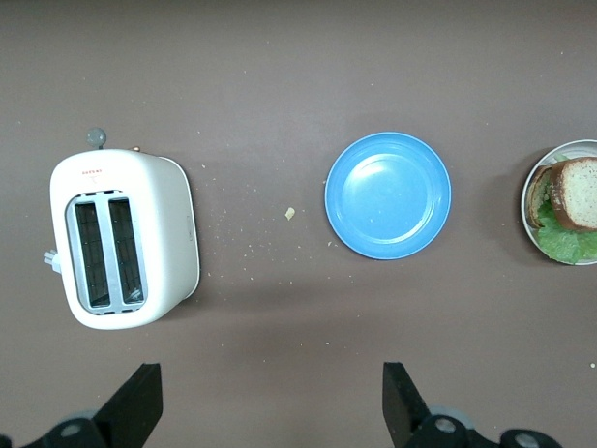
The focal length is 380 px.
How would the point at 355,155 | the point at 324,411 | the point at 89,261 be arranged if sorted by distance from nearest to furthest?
the point at 89,261, the point at 355,155, the point at 324,411

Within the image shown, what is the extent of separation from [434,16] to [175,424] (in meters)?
0.800

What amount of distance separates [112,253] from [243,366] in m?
0.303

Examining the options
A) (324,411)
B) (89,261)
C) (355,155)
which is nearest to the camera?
(89,261)

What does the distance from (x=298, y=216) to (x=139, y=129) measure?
0.292 metres

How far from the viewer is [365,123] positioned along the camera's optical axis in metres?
0.604

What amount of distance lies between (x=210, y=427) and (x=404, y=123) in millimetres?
608

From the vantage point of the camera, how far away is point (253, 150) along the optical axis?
606 mm

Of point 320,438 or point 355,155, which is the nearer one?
point 355,155

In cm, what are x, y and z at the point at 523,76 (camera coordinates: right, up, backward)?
(36.2, 23.6, -60.1)

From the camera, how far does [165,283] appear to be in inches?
18.18

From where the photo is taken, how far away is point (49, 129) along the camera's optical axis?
60.1 centimetres

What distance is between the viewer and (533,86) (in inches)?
23.73

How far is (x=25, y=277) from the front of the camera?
2.026 ft

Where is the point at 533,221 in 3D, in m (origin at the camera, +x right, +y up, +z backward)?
(0.375, 0.005, -0.595)

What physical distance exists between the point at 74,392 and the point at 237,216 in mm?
416

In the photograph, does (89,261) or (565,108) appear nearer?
(89,261)

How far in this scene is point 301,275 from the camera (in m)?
0.620

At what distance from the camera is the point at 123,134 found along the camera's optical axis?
1.978 feet

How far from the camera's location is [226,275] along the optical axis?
62.0 cm

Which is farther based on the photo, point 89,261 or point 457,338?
point 457,338

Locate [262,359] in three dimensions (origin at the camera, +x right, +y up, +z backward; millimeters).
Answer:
(-61, -229, -630)

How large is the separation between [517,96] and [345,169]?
0.994ft
